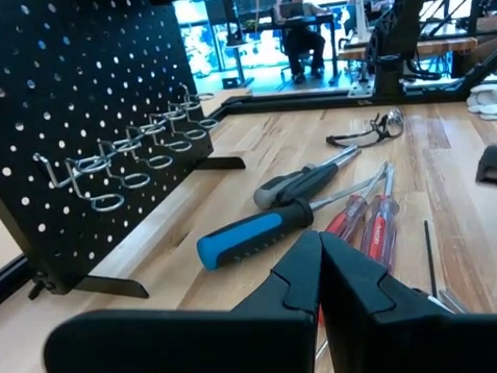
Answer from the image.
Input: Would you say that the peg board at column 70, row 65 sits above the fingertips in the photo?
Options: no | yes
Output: yes
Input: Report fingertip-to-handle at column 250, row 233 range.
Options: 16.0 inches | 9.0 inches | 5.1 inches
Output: 9.0 inches
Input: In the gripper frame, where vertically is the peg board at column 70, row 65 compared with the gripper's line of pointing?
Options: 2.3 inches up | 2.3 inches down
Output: 2.3 inches up
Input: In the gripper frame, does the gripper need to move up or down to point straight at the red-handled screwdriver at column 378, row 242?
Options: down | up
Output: down
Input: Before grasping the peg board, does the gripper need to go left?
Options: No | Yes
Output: Yes
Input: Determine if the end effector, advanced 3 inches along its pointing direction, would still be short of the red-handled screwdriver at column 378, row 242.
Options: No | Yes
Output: Yes
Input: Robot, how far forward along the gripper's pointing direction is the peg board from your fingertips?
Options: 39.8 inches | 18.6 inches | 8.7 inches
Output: 8.7 inches
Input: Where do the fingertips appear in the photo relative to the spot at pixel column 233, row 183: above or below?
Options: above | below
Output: below
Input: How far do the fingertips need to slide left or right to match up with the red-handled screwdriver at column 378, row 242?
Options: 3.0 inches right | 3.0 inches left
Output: 3.0 inches right
